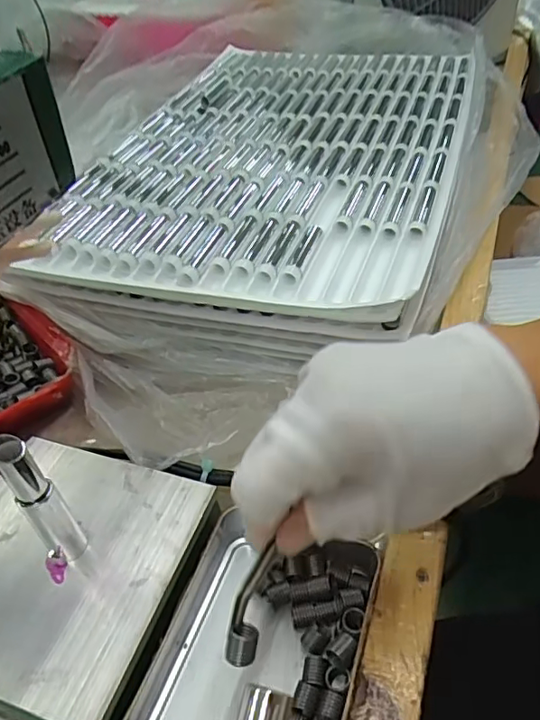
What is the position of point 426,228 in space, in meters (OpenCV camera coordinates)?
(0.109, -0.091, 0.386)

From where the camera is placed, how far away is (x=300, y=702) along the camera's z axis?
0.250 meters

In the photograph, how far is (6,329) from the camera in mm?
447

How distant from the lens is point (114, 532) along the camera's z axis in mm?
279

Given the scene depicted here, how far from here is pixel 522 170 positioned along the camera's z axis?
54.1 centimetres

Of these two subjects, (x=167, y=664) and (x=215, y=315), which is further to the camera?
(x=215, y=315)

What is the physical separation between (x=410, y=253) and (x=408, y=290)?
0.148ft

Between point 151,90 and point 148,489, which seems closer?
point 148,489

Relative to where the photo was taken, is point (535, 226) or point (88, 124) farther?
point (535, 226)

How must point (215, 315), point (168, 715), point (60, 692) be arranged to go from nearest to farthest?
point (60, 692)
point (168, 715)
point (215, 315)

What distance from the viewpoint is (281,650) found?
27.6 centimetres

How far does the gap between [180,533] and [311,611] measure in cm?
7.9

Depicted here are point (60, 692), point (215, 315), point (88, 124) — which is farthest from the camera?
point (88, 124)

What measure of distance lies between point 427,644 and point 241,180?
1.207 ft

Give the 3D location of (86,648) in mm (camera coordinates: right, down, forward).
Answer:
(-80, 125, 239)

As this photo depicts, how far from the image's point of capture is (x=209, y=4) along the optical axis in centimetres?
79.2

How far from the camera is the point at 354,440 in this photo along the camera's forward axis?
19.3cm

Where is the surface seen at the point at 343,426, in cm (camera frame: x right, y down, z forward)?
(2.6, 2.3, 19.3)

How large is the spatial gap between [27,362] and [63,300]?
53mm

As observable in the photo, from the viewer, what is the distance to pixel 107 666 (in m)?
0.233

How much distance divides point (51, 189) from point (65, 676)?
0.648 ft

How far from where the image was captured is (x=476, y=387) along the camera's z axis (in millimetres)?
211

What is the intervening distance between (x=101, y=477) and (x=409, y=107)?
0.464 m
